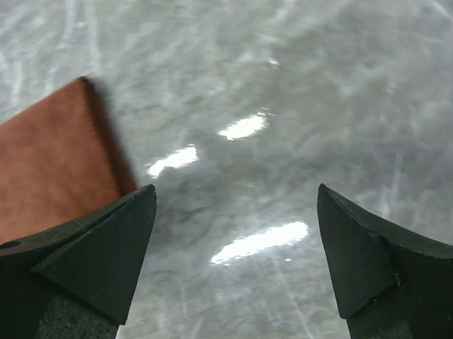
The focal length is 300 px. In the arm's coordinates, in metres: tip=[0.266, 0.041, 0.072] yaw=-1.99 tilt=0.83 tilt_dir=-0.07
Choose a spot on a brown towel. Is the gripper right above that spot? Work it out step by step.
Brown towel: at (64, 170)
Spot straight below the gripper: (271, 174)
Offset right in the picture ≈ -0.183 m
Offset up in the picture ≈ -0.003 m
Picture right, in the arm's axes = (cos(yaw), sin(yaw)) = (cos(-1.99), sin(-1.99)) = (-0.407, -0.913)
Picture up, in the arm's axes = (-sin(yaw), cos(yaw)) = (0.913, -0.407)
Move = offset right × picture right + offset up × picture up = -0.183 × (-0.407, -0.913) + (-0.003) × (0.913, -0.407) = (0.072, 0.168) m
Goal = tip + move = (0.266, 0.041) + (0.072, 0.168) = (0.338, 0.209) m
Length of the move = √(0.072² + 0.168²) = 0.183 m
Lined up (within 0.02 m)? 0.183 ≥ 0.02, so no
